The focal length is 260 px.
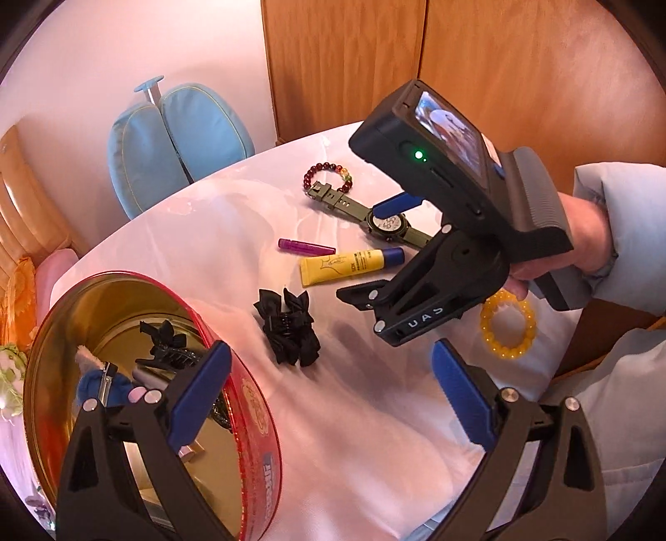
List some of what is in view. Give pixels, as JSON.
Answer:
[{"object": "yellow bead bracelet", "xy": [508, 329]}, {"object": "blue pouch", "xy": [95, 383]}]

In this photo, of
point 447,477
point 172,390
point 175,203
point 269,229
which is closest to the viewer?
point 172,390

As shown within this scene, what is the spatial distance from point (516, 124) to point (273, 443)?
555 millimetres

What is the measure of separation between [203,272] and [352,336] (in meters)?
0.166

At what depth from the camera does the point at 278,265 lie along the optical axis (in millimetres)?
252

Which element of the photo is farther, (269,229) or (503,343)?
(269,229)

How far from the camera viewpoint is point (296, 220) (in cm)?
28.5

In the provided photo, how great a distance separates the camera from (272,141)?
112.6 cm

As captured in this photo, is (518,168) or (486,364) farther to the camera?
(486,364)

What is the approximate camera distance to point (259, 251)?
0.261m

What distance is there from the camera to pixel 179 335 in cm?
17.8

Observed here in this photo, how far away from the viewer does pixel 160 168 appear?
1.825 feet

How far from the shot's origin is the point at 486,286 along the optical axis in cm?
10.8

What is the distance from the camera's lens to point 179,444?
0.057m

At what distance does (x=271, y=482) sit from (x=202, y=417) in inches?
3.33

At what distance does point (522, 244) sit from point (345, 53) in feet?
2.252

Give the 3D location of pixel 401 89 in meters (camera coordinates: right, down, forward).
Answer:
(0.035, -0.091, 0.099)

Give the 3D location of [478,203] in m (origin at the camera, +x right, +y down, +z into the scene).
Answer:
(0.063, -0.030, 0.093)
